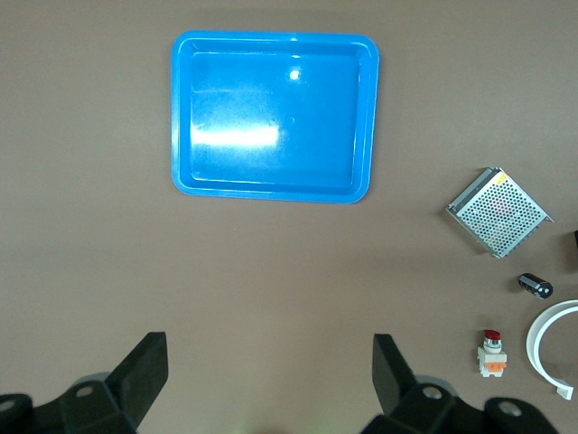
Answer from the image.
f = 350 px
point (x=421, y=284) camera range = 0.625 m.
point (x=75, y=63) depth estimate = 0.599 m.
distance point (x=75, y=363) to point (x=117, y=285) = 0.199 m.
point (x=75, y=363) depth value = 0.698 m.
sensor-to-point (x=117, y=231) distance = 0.645 m.
